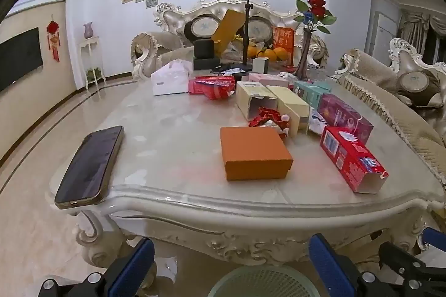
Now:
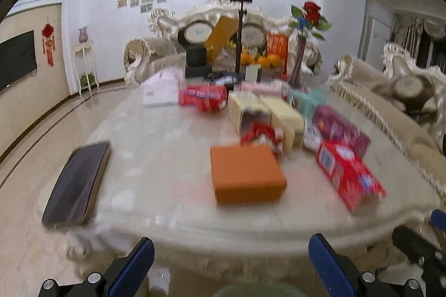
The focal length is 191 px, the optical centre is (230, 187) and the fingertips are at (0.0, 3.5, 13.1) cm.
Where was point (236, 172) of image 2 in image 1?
[245, 150]
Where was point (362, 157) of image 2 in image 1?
[365, 142]
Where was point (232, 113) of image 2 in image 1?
[240, 100]
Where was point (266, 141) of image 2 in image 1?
[273, 124]
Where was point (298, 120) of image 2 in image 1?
[303, 106]
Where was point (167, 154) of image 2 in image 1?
[177, 138]
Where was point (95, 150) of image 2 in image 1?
[108, 134]
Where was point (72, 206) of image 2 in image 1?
[87, 184]
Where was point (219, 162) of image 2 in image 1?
[228, 141]
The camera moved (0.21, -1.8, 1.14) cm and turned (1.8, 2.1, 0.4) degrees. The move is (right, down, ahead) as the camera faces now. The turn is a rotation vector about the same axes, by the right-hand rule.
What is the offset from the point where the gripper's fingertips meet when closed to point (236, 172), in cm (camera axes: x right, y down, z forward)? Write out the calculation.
Match in image 1: (245, 150)
Lens distortion: small
Corrected for the turn = (245, 150) rotated by (-1.8, -2.1, -0.4) degrees = (238, 156)
Disparity in y = 156 - 172 = -16 px
Pixels from centre = 156 - 187 = -31 px
Depth = (focal length · move down - pixels from centre · move ahead) / disparity = (191 · (-1.8) - (-31) · 1.14) / (-16) = (-343.8 - (-35.34)) / (-16) = -308.46 / (-16) = 19.3 cm
Right of the camera = (x - centre x) · depth / focal length = (236 - 230) · 19.3 / 191 = 0.6 cm
Down from the camera = (y - centre y) · depth / focal length = (172 - 187) · 19.3 / 191 = -1.5 cm
From the fingertips = (right, down, depth) - fingertips = (0.6, -1.5, 19.3) - (0.0, 3.5, 13.1) = (0.6, -5.0, 6.2) cm
Between the fingers? no
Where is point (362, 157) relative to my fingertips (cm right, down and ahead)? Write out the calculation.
Match in image 1: (365, 142)
Lens distortion: too large to triangulate
Depth by eye ≈ 24.7 cm
Right of the camera ≈ 20.8 cm
Down from the camera ≈ -4.9 cm
From the fingertips = (right, down, depth) - fingertips = (20.8, -4.9, 24.7) - (0.0, 3.5, 13.1) = (20.8, -8.4, 11.6) cm
Between the fingers? no
